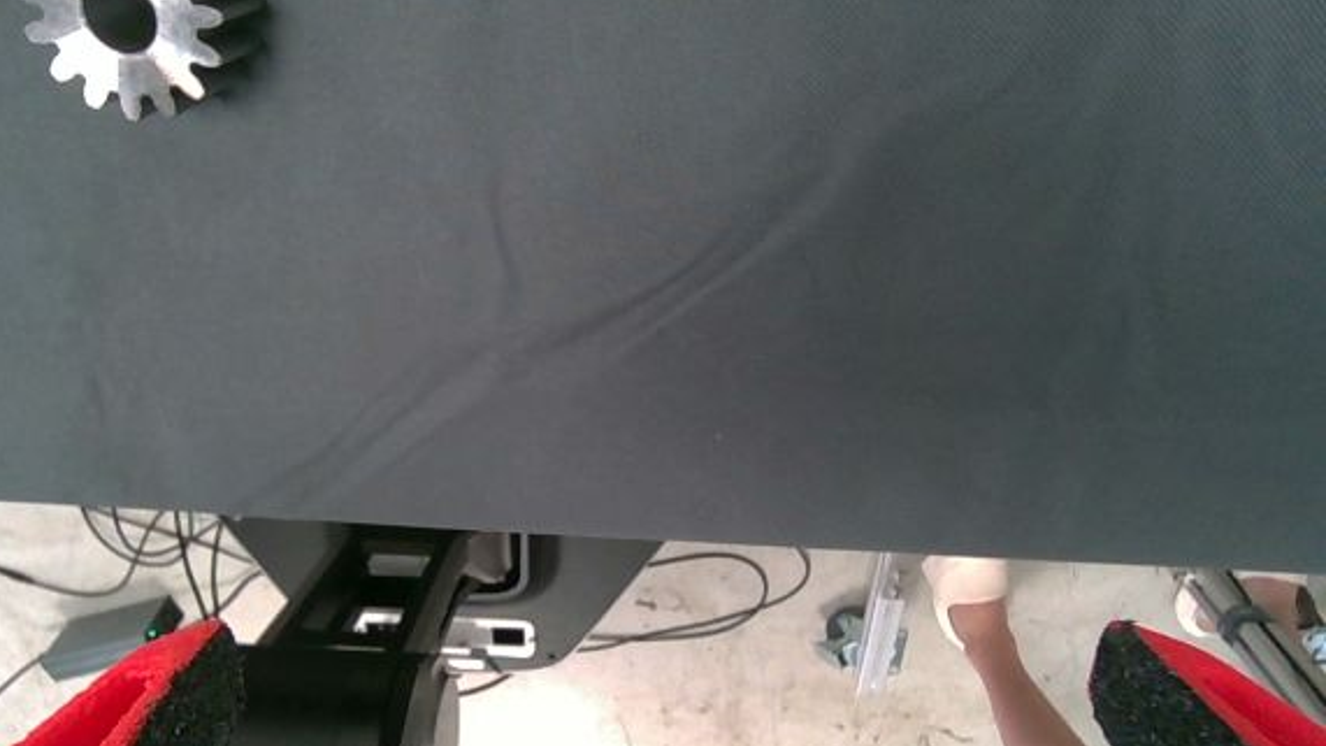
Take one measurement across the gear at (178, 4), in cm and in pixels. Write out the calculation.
True span ≈ 4.3 cm
Endpoints: (43, 10), (261, 1)
Apparent span = sqrt((261 - 43)^2 + (10 - 1)^2) = 218 px
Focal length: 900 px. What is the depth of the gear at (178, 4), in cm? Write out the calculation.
Distance = focal length * true span / apparent span = 900 * 4.3 / 218 = 17.8 cm
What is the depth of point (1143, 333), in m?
0.234
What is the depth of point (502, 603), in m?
1.067
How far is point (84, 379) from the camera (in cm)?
25.3
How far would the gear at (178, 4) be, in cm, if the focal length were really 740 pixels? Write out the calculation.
Distance = focal length * true span / apparent span = 740 * 4.3 / 218 = 14.6 cm
